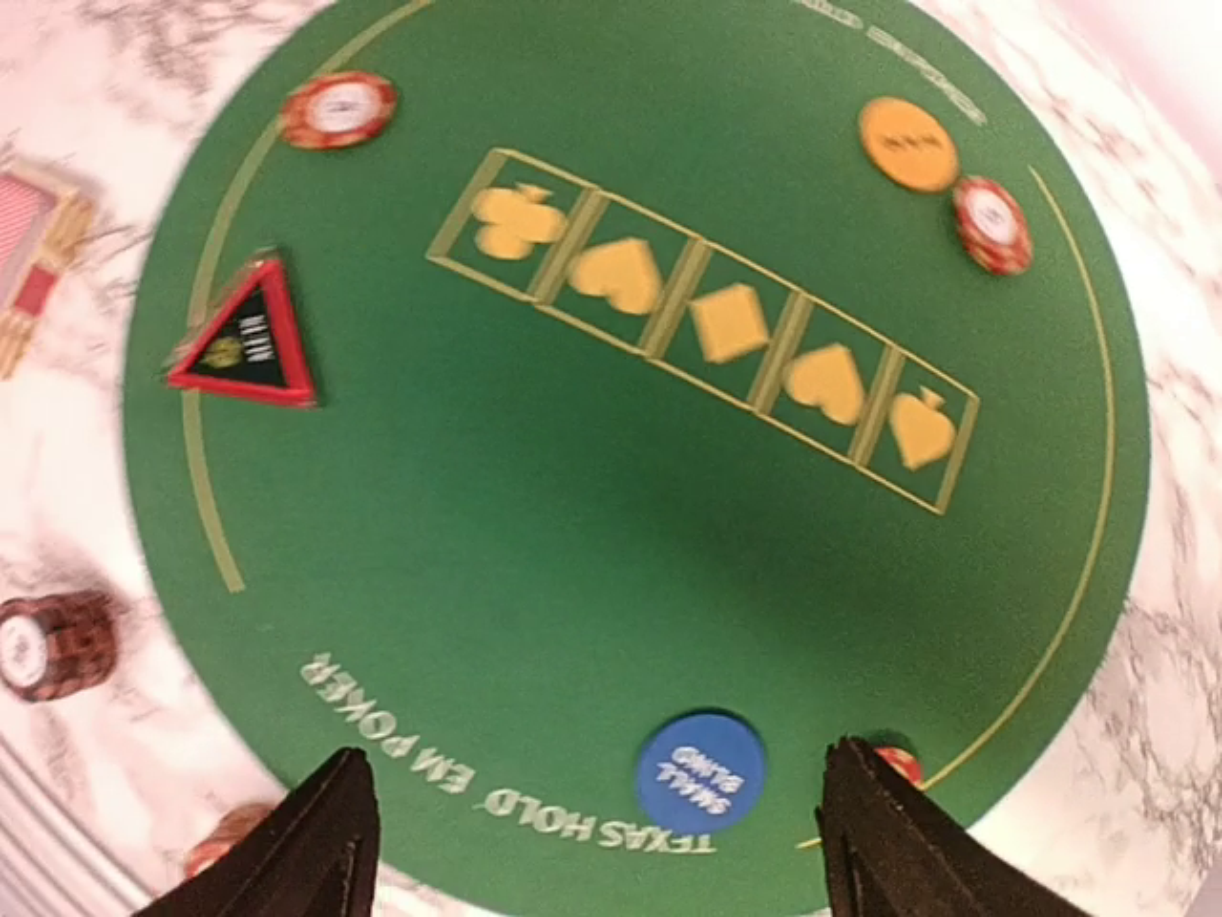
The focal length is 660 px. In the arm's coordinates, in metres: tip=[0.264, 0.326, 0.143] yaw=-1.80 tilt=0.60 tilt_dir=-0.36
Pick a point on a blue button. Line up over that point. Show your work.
Blue button: at (701, 768)
Where the gripper would land: (566, 654)
Error right in the image ≈ 0.049 m
Error up in the image ≈ -0.045 m
Image right, in the arm's axes = (cos(yaw), sin(yaw)) = (cos(-1.80), sin(-1.80)) = (-0.227, -0.974)
Image up, in the arm's axes = (-sin(yaw), cos(yaw)) = (0.974, -0.227)
Move = error right × image right + error up × image up = 0.049 × (-0.227, -0.974) + (-0.045) × (0.974, -0.227) = (-0.055, -0.038) m
New position = tip + move = (0.264, 0.326) + (-0.055, -0.038) = (0.209, 0.288) m
Distance to move = √((-0.055)² + (-0.038)²) = 0.067 m
Already lined up (within 0.02 m)? 0.067 ≥ 0.02, so no
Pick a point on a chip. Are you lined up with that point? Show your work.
Chip: at (340, 109)
Where the gripper would land: (566, 654)
Error right in the image ≈ -0.093 m
Error up in the image ≈ 0.215 m
Image right, in the arm's axes = (cos(yaw), sin(yaw)) = (cos(-1.80), sin(-1.80)) = (-0.227, -0.974)
Image up, in the arm's axes = (-sin(yaw), cos(yaw)) = (0.974, -0.227)
Move = error right × image right + error up × image up = -0.093 × (-0.227, -0.974) + 0.215 × (0.974, -0.227) = (0.231, 0.042) m
New position = tip + move = (0.264, 0.326) + (0.231, 0.042) = (0.495, 0.368) m
Distance to move = √(0.231² + 0.042²) = 0.235 m
Lined up (within 0.02 m)? 0.235 ≥ 0.02, so no
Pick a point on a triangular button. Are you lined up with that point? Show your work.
Triangular button: at (243, 354)
Where the gripper would land: (566, 654)
Error right in the image ≈ -0.121 m
Error up in the image ≈ 0.107 m
Image right, in the arm's axes = (cos(yaw), sin(yaw)) = (cos(-1.80), sin(-1.80)) = (-0.227, -0.974)
Image up, in the arm's axes = (-sin(yaw), cos(yaw)) = (0.974, -0.227)
Move = error right × image right + error up × image up = -0.121 × (-0.227, -0.974) + 0.107 × (0.974, -0.227) = (0.132, 0.094) m
New position = tip + move = (0.264, 0.326) + (0.132, 0.094) = (0.396, 0.420) m
Distance to move = √(0.132² + 0.094²) = 0.162 m
Lined up (within 0.02 m)? 0.162 ≥ 0.02, so no
